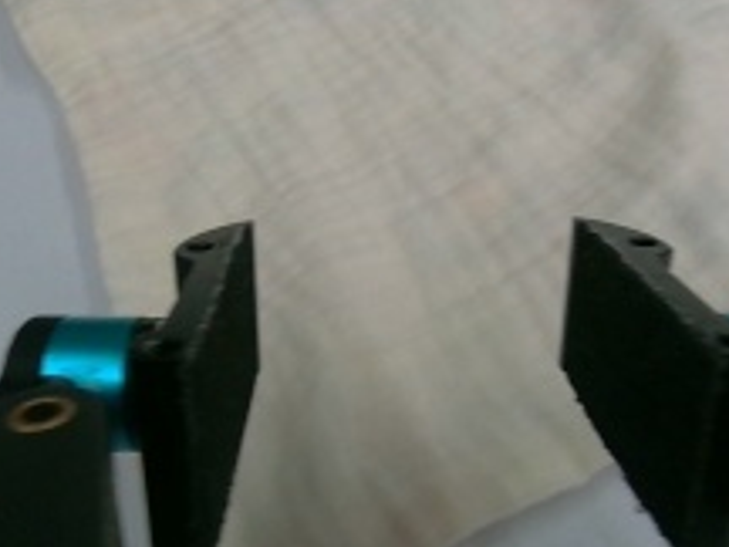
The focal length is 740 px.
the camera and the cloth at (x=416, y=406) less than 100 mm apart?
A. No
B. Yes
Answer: A. No
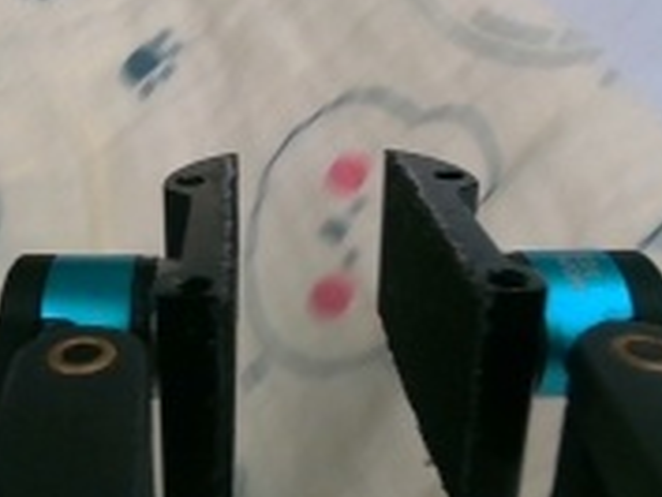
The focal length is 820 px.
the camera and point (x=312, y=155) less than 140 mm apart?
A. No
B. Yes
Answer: A. No
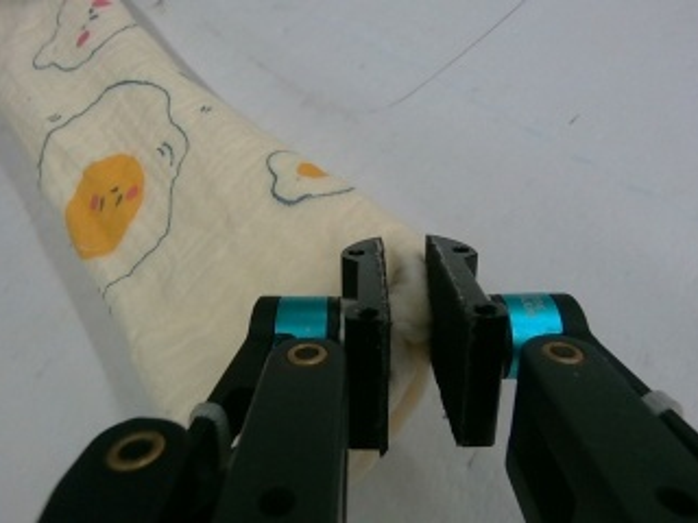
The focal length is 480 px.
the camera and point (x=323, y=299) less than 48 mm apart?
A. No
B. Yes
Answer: A. No
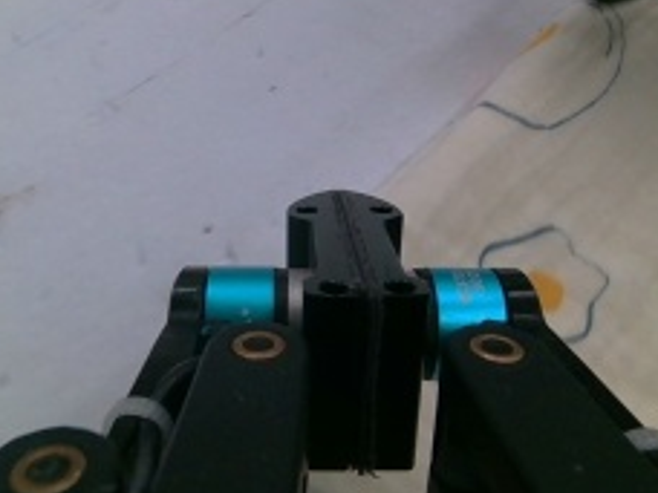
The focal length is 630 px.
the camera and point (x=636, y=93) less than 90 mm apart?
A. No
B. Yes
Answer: A. No
